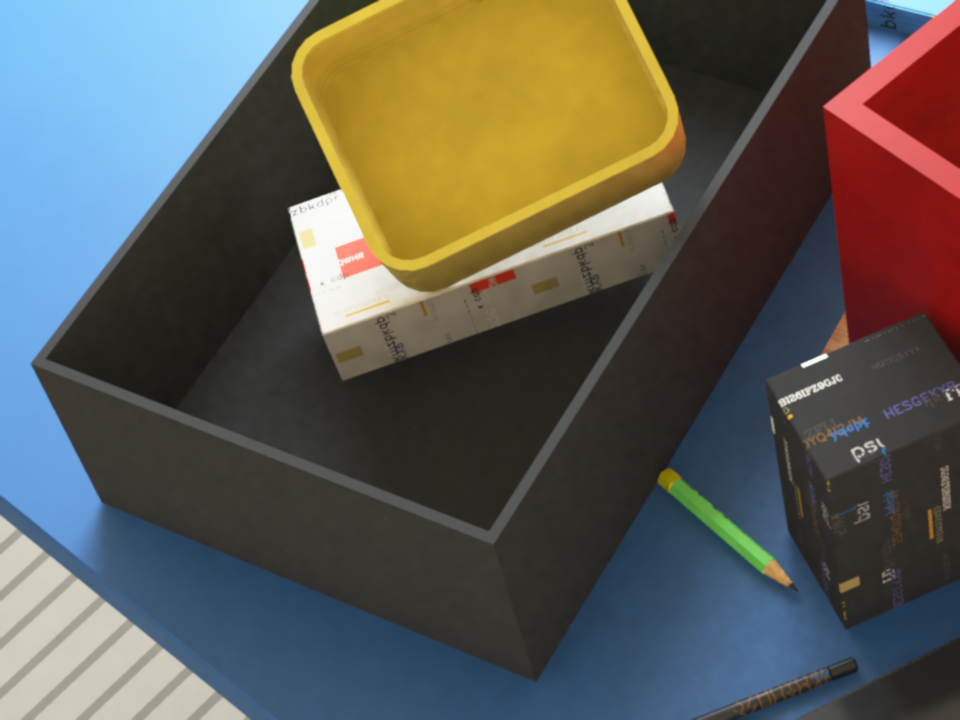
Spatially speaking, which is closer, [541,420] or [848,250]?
[848,250]

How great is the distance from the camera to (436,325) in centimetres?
133.0

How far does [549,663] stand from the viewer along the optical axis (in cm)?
127.1

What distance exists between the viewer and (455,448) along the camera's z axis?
1354 mm

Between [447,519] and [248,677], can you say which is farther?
[248,677]

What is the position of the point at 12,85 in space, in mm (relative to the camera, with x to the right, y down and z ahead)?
(-276, -162, 1574)

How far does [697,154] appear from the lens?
1.44 metres

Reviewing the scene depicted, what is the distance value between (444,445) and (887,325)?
0.24 meters

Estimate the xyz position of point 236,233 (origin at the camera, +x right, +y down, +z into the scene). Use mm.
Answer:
(-128, -66, 1399)

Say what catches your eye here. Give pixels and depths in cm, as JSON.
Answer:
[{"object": "pencil", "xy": [723, 527], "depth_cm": 128.9}]

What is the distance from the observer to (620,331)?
4.040ft

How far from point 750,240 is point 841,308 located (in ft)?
0.23

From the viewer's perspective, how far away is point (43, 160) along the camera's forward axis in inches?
60.32

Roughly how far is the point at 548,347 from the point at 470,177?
0.11m

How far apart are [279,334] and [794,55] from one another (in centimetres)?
31.3

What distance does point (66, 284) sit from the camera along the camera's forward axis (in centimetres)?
147.1

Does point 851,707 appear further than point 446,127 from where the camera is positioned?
No

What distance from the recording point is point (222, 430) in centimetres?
123.7
